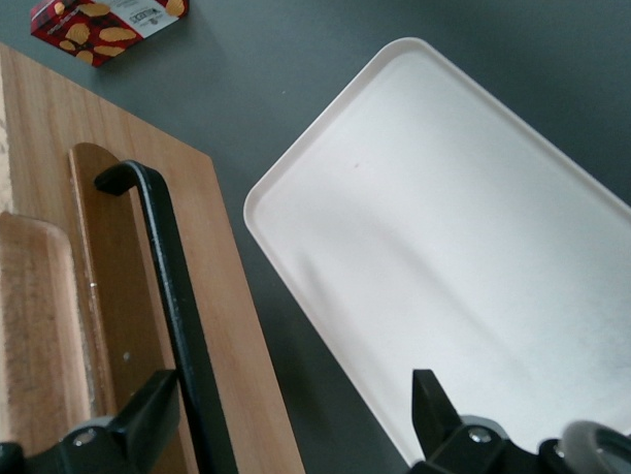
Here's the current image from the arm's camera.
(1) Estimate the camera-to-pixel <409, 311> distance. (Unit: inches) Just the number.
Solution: 14.5
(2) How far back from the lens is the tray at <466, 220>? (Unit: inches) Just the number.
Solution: 14.1
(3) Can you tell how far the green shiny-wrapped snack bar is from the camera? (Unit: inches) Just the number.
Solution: Not in frame.
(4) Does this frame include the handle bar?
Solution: Yep.
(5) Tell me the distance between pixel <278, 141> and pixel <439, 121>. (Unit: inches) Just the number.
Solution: 7.1
